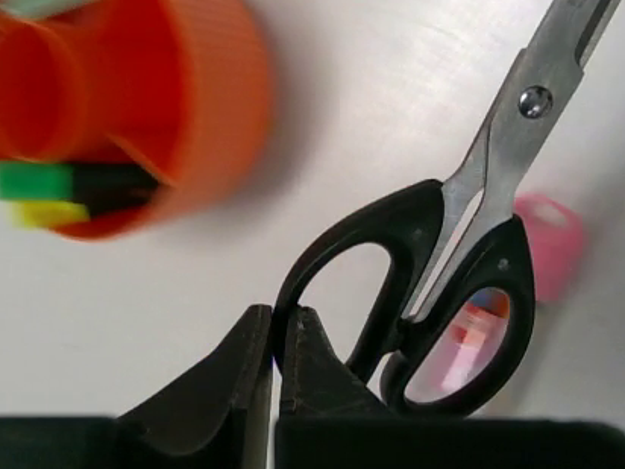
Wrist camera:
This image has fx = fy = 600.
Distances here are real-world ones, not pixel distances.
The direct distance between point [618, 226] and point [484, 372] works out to 169mm.
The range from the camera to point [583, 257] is 297mm.
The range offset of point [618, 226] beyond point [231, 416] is 208mm.
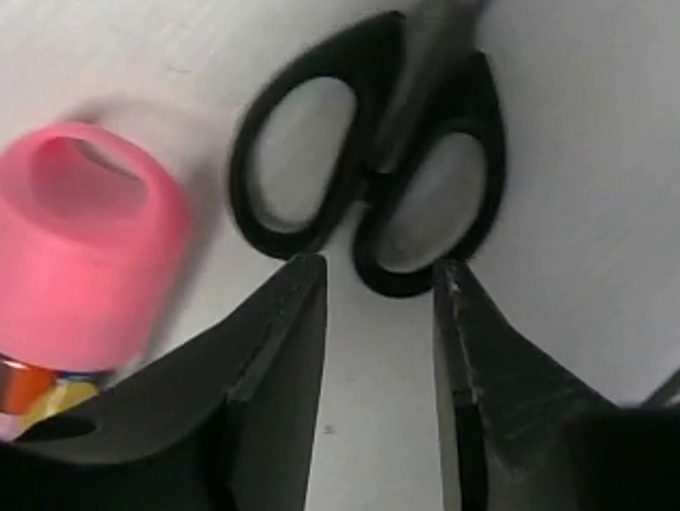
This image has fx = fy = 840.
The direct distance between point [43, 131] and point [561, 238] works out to 125mm.
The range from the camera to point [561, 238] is 212mm.
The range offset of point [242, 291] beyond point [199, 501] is 142mm.
